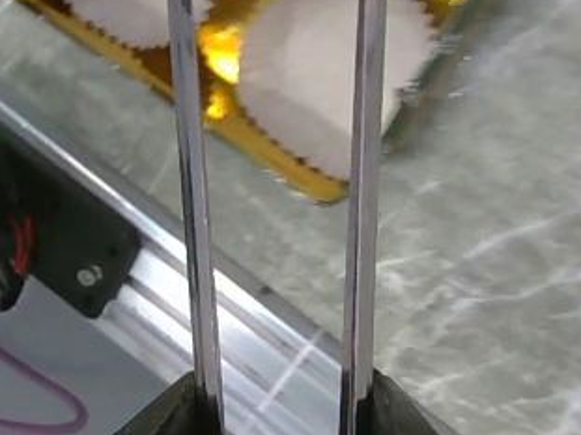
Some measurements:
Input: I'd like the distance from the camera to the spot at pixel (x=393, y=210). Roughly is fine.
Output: roughly 13 inches
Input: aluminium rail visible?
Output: yes
